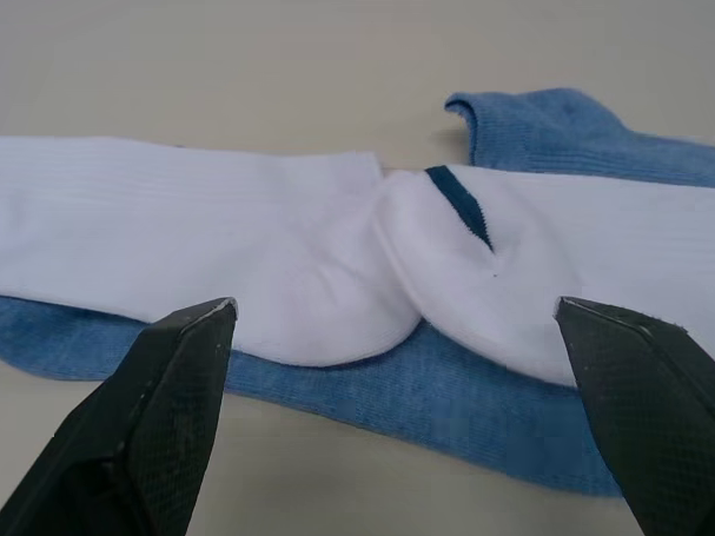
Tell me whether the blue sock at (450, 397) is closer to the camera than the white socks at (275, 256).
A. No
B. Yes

B

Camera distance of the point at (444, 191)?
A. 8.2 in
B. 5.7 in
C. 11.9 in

B

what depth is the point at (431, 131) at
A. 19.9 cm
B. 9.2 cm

A

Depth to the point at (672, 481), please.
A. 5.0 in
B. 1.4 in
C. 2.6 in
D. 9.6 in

C

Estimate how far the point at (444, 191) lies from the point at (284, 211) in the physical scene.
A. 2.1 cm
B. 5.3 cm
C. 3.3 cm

B

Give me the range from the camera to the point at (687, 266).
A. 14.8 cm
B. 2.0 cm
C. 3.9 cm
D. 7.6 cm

A

